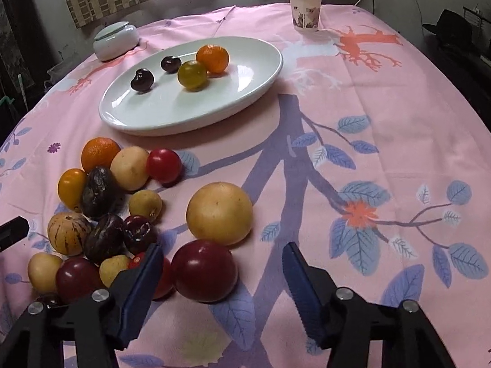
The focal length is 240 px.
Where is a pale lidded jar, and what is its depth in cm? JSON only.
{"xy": [116, 35], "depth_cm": 50.6}
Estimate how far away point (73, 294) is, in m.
0.133
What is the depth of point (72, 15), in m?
0.947
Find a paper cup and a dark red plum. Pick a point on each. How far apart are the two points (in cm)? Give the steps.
Paper cup: pixel (305, 12), depth ≈ 36.8 cm
Dark red plum: pixel (205, 270), depth ≈ 12.5 cm
Gap across the image ≈ 43.0 cm
Depth gap = 36.8 - 12.5 = 24.3 cm
Straight-line distance = √(gap across the image² + depth gap²) = √(43.0² + 24.3²) = 49.4 cm
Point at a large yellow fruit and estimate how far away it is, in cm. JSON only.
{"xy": [220, 219], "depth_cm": 15.1}
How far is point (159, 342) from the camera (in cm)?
12.4
